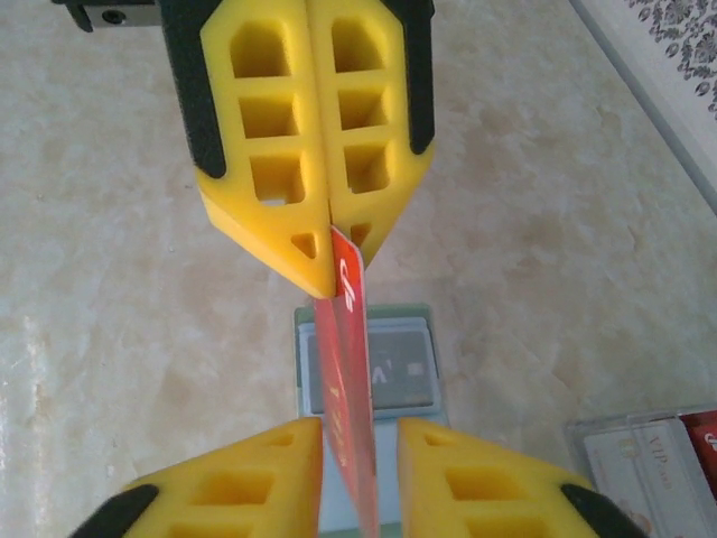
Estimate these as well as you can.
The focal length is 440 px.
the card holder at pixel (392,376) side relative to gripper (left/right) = right
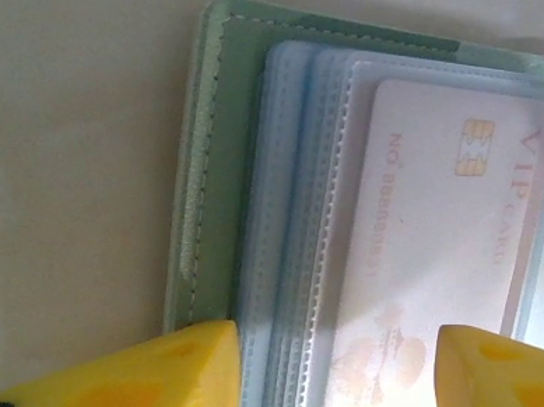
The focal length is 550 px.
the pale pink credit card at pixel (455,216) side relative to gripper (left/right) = right
